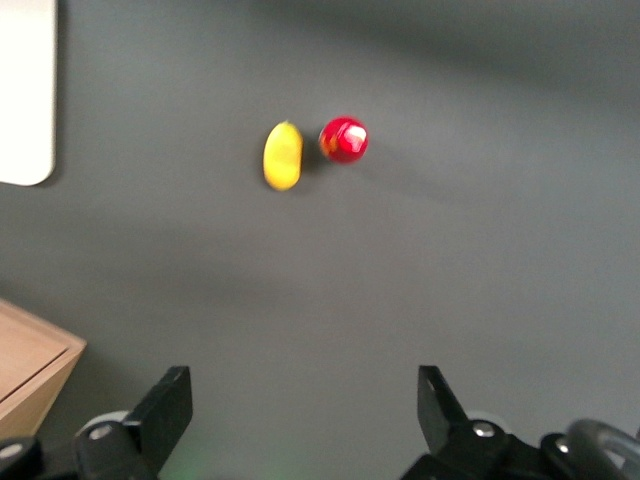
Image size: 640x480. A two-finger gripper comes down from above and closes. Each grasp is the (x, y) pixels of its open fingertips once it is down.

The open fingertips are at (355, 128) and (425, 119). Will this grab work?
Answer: No

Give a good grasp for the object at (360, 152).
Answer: [[341, 108], [346, 172]]

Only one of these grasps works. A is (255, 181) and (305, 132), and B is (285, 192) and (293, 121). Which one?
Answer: B

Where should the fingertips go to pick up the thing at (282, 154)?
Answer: [[283, 191], [289, 120]]

